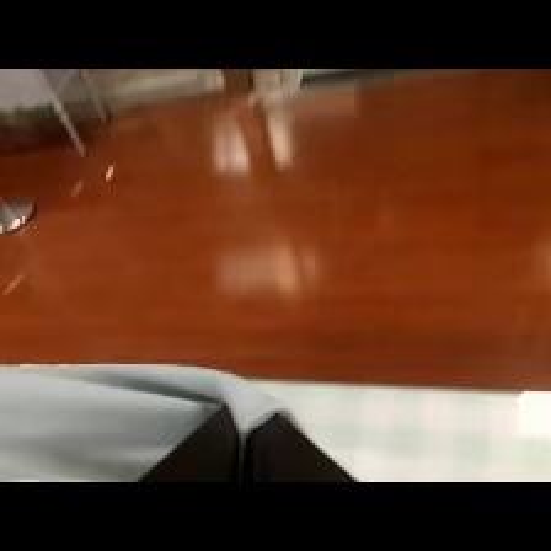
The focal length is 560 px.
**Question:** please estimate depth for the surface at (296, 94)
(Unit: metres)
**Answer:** 1.351 metres or so.

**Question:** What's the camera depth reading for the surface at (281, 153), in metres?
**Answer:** Approximately 1.199 metres.

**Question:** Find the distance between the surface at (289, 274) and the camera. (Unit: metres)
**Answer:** 0.948 metres.

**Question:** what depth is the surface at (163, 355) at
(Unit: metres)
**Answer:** Close to 0.896 metres.

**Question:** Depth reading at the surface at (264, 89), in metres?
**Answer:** 1.408 metres, roughly.

